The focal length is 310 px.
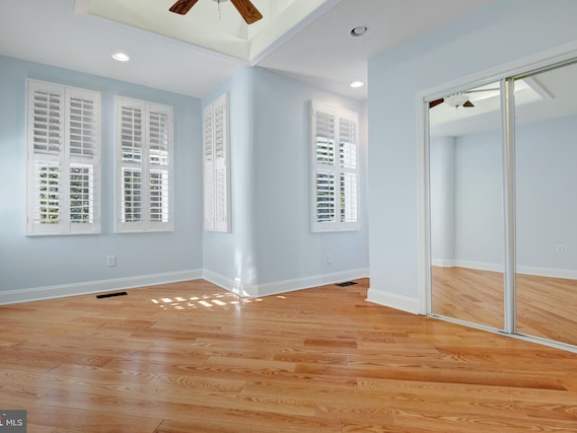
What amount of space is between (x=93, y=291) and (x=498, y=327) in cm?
429

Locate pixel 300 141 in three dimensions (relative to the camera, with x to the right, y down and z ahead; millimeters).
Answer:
(154, -980, 4107)

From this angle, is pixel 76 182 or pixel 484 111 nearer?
pixel 484 111

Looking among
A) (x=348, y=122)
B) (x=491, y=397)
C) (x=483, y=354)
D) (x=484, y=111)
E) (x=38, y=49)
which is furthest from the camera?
(x=348, y=122)

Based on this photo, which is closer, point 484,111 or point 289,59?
point 484,111

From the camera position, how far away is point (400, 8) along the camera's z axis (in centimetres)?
261

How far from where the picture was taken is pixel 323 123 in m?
4.31

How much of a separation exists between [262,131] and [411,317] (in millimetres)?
2567

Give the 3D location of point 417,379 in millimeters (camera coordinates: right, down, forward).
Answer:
(745, 947, 1839)

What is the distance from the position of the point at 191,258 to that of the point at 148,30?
2917 millimetres

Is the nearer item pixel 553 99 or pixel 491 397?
pixel 491 397

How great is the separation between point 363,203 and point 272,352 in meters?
3.10

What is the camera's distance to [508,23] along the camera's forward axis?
2.43 m

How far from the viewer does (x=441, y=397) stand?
166 centimetres

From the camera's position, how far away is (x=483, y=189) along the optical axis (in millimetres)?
2733

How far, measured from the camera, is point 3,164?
3310mm

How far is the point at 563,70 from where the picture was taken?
7.51ft

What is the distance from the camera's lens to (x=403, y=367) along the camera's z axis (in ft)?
6.50

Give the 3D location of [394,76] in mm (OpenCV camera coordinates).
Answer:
(1084, -1430, 3236)

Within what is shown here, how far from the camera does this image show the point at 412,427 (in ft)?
4.68

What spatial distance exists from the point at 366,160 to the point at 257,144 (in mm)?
1933

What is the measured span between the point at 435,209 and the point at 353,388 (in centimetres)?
192

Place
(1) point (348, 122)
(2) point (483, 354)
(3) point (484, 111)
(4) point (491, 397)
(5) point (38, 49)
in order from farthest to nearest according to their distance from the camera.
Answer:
(1) point (348, 122), (5) point (38, 49), (3) point (484, 111), (2) point (483, 354), (4) point (491, 397)
